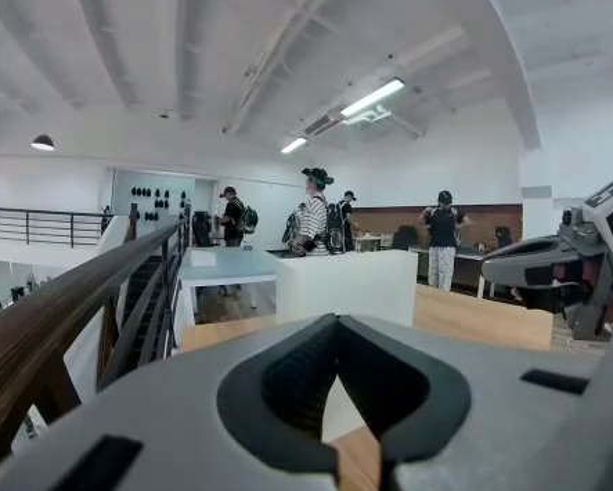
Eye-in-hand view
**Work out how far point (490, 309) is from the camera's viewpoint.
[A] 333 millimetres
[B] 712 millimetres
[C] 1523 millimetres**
B

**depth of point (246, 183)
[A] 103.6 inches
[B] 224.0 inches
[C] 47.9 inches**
B

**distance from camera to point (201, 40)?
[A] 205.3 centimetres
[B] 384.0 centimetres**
A

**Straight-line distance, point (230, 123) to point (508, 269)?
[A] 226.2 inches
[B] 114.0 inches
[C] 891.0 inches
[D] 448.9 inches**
A

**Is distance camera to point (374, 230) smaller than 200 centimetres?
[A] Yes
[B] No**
B

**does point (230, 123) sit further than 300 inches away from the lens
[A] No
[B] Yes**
A

